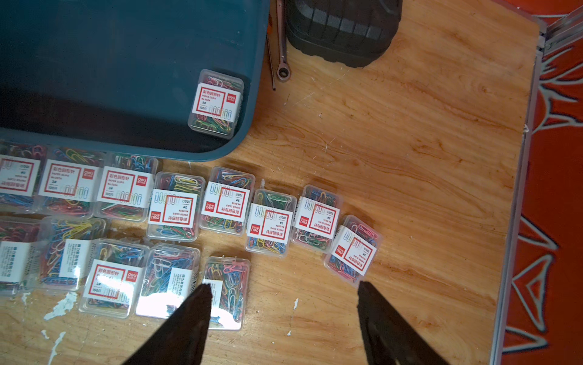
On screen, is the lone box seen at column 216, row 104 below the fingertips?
No.

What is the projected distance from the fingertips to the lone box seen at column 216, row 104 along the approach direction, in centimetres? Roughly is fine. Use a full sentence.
Looking down the gripper's axis, the fingertips are behind the lone box seen at column 216, row 104 by 19 cm.

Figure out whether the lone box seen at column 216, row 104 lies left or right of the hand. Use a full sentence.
Measured against the claw, the lone box seen at column 216, row 104 lies left.

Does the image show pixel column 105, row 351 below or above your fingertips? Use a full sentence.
In the image, pixel column 105, row 351 is below the fingertips.

